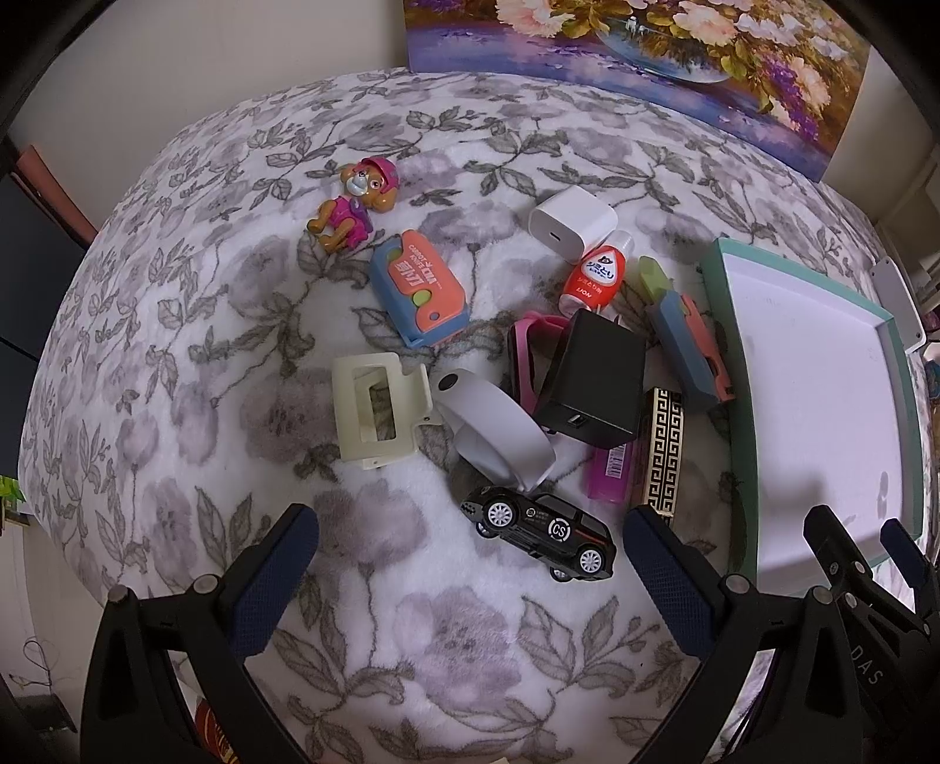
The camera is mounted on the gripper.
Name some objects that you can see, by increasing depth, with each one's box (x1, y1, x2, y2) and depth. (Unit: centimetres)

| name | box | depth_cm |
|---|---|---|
| black toy car | [461, 486, 616, 582] | 13.6 |
| black box | [533, 309, 646, 450] | 13.7 |
| blue and orange toy | [646, 289, 734, 411] | 15.7 |
| purple lighter | [586, 442, 633, 503] | 16.1 |
| cream plastic hair clip | [332, 352, 442, 469] | 16.5 |
| red and white bottle | [558, 230, 634, 318] | 18.1 |
| blue and orange toy | [370, 230, 469, 348] | 18.3 |
| toy dog figurine | [307, 156, 399, 253] | 20.8 |

